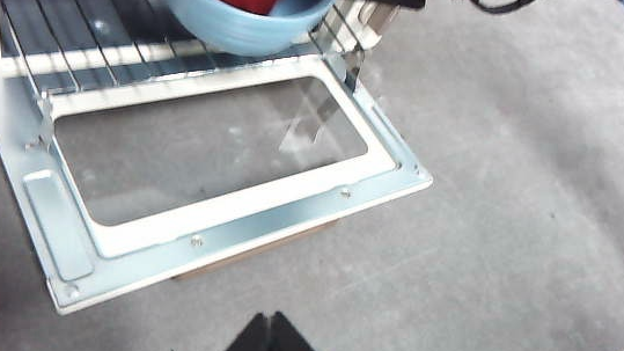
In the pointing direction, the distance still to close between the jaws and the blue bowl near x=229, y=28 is 0.228 m.
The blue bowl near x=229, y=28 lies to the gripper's left.
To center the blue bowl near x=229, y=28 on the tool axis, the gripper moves 0.026 m to the left and 0.057 m up.
